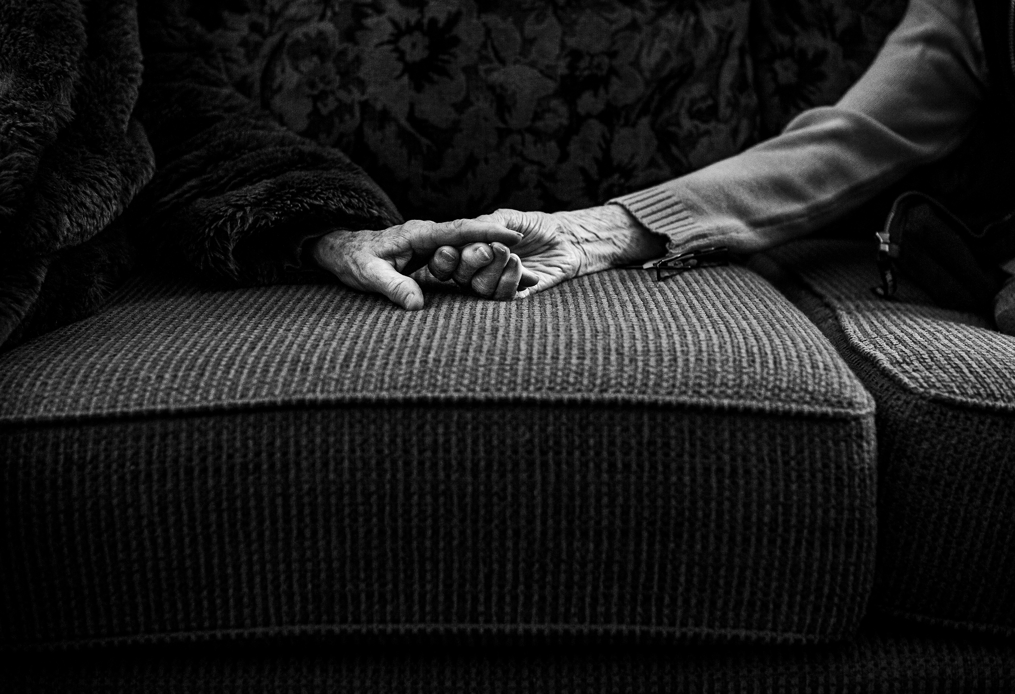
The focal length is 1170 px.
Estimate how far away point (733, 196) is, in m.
1.07
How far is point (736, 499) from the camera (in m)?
0.79
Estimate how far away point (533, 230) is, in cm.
97.9
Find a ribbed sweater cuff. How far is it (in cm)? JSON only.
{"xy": [663, 214], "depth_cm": 105.1}
